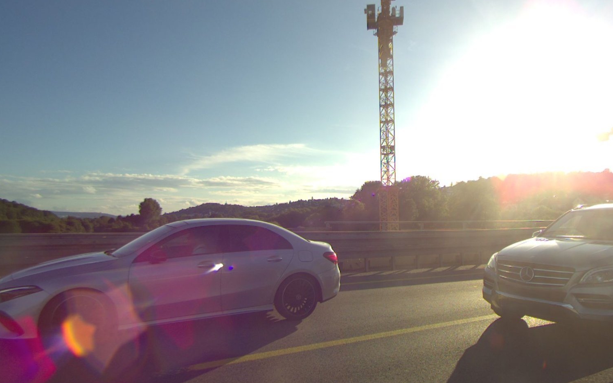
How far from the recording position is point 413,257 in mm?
12587

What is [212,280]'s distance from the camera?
5253 mm

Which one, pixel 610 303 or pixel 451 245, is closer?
pixel 610 303

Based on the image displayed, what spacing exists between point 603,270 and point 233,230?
16.2 feet

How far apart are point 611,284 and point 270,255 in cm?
444

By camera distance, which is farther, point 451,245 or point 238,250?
point 451,245

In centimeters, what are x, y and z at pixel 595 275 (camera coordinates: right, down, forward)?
(378, 106, 503)

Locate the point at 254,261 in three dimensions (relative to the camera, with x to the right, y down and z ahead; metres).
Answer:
(-0.71, 0.92, 5.54)

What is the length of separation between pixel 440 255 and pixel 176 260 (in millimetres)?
11045

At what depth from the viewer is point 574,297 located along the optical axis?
5.14 metres

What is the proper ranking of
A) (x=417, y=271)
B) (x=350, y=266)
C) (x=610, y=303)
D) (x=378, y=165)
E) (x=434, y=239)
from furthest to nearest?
(x=378, y=165), (x=434, y=239), (x=417, y=271), (x=350, y=266), (x=610, y=303)

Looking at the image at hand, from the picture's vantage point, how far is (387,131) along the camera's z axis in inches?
2535

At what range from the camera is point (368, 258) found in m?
6.44

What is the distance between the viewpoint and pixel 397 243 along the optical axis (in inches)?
471

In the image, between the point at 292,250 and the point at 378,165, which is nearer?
the point at 292,250

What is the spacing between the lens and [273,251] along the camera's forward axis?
226 inches

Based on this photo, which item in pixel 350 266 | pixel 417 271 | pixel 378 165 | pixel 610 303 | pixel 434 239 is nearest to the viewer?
pixel 610 303

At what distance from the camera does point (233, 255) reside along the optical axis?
5.45 metres

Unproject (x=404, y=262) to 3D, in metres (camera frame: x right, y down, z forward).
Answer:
(3.25, 2.25, 13.18)

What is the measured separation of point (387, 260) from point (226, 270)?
849cm

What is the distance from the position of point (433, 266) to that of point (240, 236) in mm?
8161

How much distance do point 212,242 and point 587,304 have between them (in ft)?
16.8

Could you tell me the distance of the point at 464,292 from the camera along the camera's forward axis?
7.91 m
